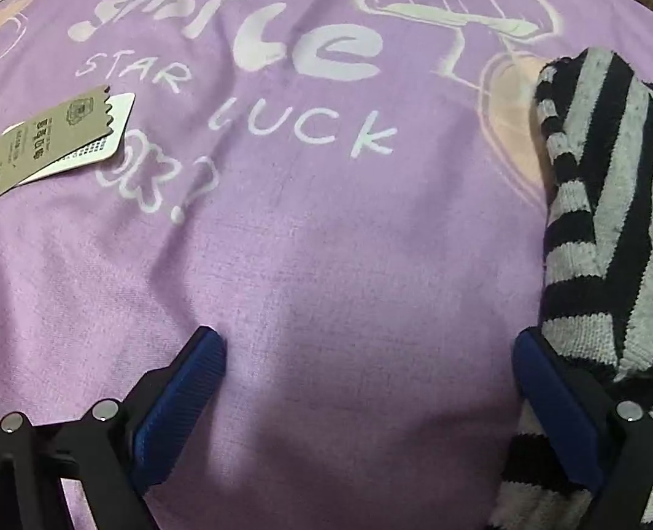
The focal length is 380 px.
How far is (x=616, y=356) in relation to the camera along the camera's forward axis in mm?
87

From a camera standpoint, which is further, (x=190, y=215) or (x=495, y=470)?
(x=190, y=215)

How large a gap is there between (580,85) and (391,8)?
0.136 m

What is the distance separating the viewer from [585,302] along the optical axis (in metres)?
0.098

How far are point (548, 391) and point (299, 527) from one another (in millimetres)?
78

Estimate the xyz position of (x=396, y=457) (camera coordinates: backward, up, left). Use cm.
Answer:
(-9.7, -5.6, -1.8)

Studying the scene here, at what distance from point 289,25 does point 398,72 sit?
0.073 meters

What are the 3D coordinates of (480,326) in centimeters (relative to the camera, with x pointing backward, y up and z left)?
(-11.4, -2.1, -4.9)

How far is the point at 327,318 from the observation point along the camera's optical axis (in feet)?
0.379

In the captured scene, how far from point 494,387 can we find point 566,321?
0.101ft

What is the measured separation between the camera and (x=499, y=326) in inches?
4.48

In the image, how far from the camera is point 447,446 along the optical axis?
0.098 metres

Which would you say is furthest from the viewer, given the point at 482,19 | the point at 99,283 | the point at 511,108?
the point at 482,19

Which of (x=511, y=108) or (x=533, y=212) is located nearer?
(x=533, y=212)

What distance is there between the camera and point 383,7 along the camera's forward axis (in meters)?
0.205

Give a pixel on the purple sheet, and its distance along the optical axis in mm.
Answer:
(280, 257), 124 mm

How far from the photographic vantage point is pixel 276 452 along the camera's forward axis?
0.323 ft

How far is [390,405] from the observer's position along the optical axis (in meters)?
0.104
